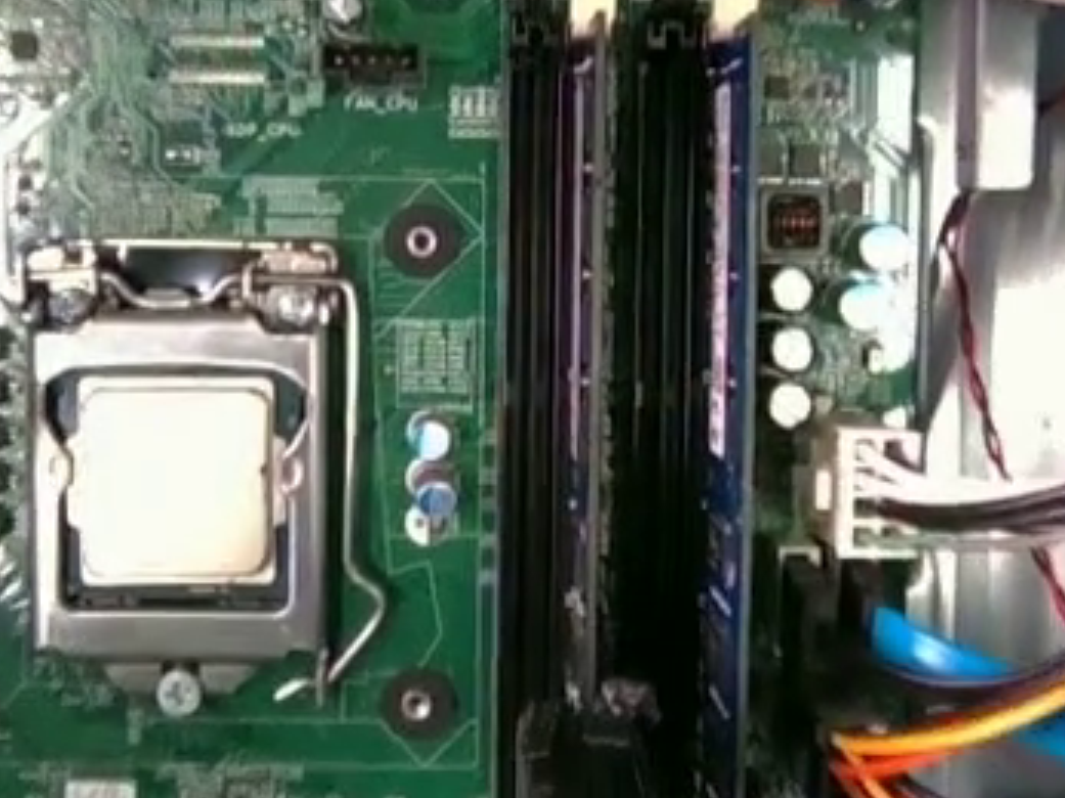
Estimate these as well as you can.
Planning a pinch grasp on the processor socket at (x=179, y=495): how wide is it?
1.3 inches

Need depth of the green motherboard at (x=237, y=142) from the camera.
7.7 inches

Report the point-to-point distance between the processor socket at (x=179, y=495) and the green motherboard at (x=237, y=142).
2.2 inches

